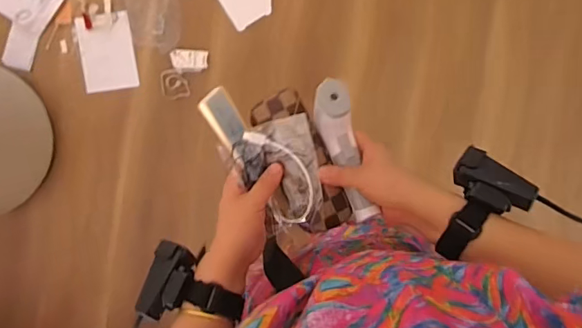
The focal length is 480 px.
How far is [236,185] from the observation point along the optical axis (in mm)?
486

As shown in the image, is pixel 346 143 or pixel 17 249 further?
pixel 17 249

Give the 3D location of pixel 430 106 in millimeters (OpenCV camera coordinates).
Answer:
(427, -176, 1469)

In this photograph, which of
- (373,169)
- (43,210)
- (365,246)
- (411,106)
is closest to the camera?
(373,169)

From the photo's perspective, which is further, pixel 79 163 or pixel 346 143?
pixel 79 163

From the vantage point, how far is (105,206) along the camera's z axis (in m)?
1.337

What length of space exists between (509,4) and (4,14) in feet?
4.812

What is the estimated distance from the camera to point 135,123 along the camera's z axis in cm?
134.8

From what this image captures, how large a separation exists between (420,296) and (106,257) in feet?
3.825

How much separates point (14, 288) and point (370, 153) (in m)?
1.243

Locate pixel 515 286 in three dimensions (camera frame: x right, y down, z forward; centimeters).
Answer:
(14.0, 7.6, 29.7)

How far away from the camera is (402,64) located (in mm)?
1457

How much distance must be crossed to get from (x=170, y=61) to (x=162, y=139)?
0.222 metres

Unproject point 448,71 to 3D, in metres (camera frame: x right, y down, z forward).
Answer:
(0.477, -0.279, 1.463)

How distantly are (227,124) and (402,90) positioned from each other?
1.076 m

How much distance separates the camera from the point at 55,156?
4.369ft

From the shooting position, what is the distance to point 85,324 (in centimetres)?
128.8

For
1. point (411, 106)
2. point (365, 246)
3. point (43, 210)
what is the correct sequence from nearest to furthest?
point (365, 246) → point (43, 210) → point (411, 106)

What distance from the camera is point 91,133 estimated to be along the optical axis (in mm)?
1345

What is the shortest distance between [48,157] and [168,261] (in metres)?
1.009

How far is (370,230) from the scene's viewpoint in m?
0.606

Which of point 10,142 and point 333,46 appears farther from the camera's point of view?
point 333,46

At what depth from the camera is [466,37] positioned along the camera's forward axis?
146.0 centimetres
